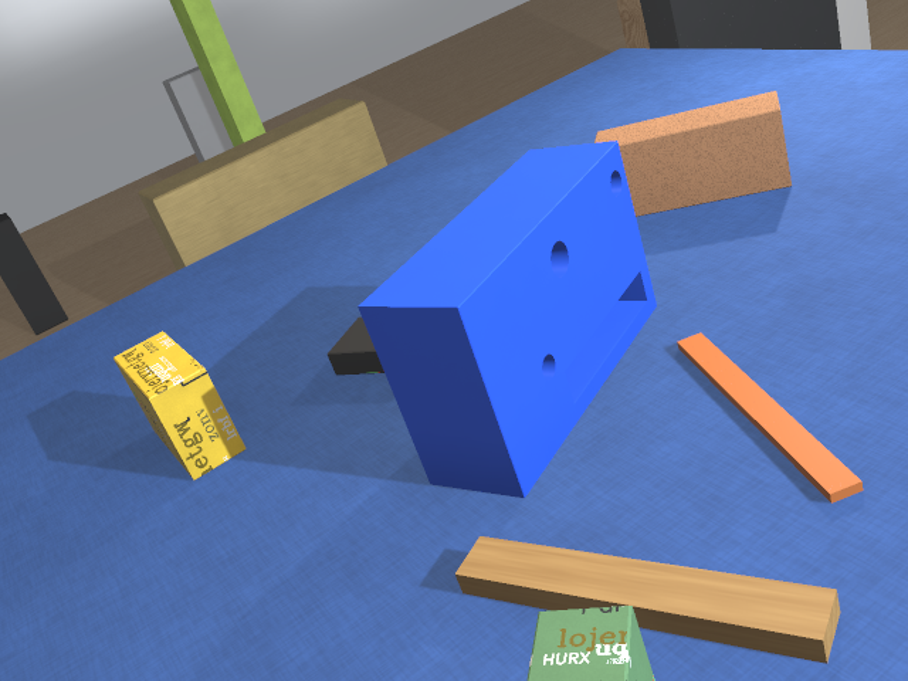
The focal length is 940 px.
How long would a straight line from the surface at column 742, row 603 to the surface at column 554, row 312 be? 7 inches.
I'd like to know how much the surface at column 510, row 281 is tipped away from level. 90 deg.
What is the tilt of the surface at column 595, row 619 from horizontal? 0 deg.
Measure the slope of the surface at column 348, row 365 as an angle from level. 90 deg.
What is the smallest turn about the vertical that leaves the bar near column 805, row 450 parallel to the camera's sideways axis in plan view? 78 deg.
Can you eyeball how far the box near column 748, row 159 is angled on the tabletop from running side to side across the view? 13 deg.
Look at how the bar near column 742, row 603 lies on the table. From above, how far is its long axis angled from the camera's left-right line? 30 deg.
